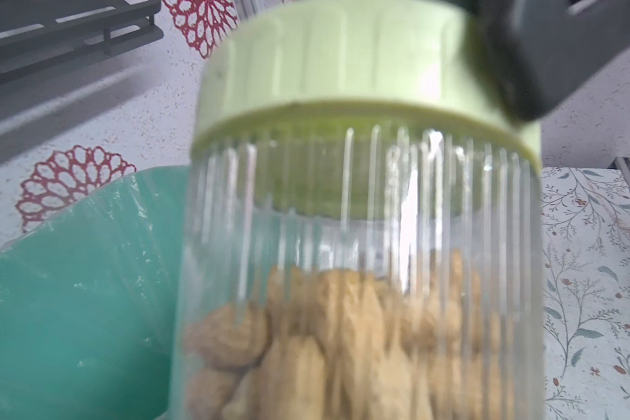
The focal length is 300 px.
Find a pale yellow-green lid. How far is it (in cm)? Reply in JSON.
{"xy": [367, 53], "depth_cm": 4.8}
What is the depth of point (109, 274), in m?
0.24
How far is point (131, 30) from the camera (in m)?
0.38
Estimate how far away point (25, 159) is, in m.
0.37
